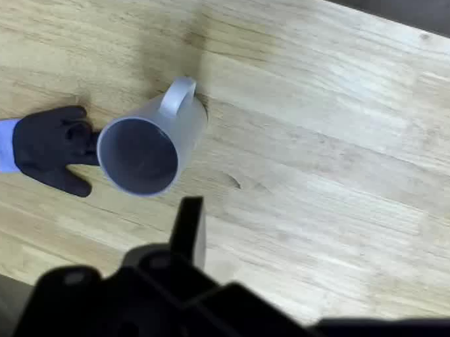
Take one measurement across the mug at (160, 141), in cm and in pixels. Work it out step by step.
Real span ≈ 13.4 cm
Edge pixels: (107, 177), (206, 111)
Span in pixels = √((206 − 107)² + (177 − 111)²) = 119 px
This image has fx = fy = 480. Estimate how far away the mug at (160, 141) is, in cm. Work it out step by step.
Depth = focal length × real span / span in pixels = 480 × 13.4 / 119 = 54.1 cm
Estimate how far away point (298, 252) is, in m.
0.620
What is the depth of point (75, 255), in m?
0.694
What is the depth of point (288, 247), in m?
0.620
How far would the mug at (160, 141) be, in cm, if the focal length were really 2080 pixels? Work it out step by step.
Depth = focal length × real span / span in pixels = 2080 × 13.4 / 119 = 234.2 cm
